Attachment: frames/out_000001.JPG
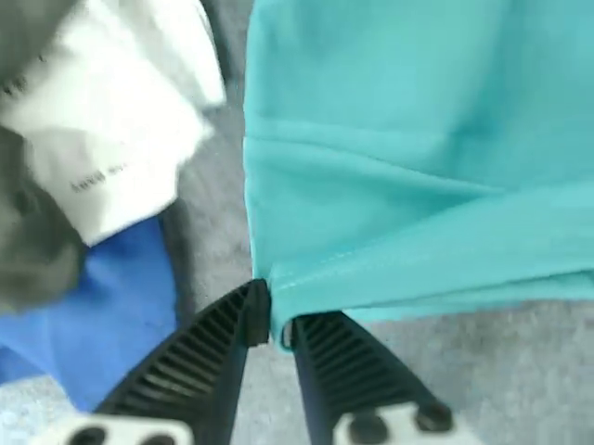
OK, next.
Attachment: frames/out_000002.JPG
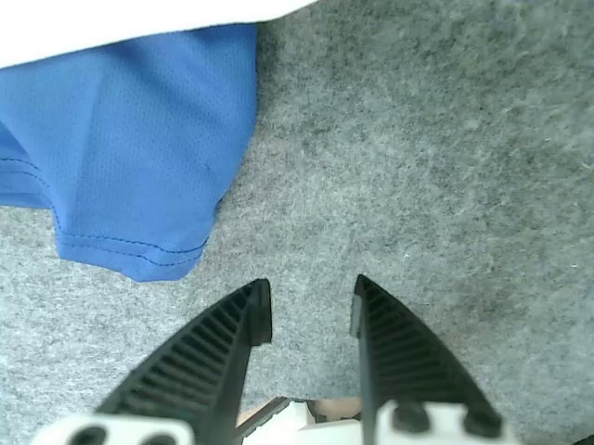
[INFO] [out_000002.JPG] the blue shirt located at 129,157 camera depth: 12.8 cm
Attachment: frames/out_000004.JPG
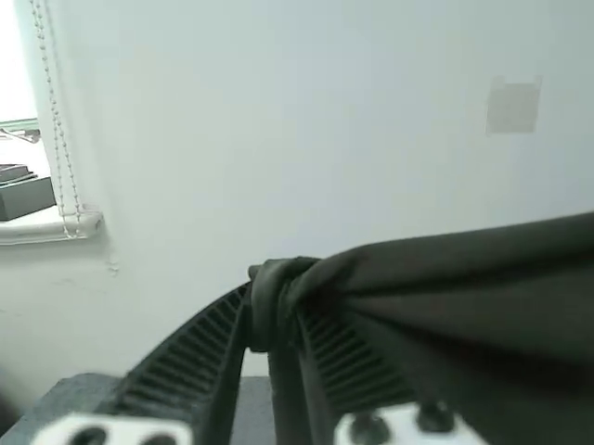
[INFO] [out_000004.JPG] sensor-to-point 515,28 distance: 48.0 cm
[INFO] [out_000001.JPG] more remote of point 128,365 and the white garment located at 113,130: Point 128,365
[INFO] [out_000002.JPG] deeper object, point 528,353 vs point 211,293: Point 528,353
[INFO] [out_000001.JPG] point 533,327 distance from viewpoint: 22.3 cm
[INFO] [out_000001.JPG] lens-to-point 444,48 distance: 15.1 cm
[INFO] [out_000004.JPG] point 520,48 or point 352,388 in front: Point 352,388
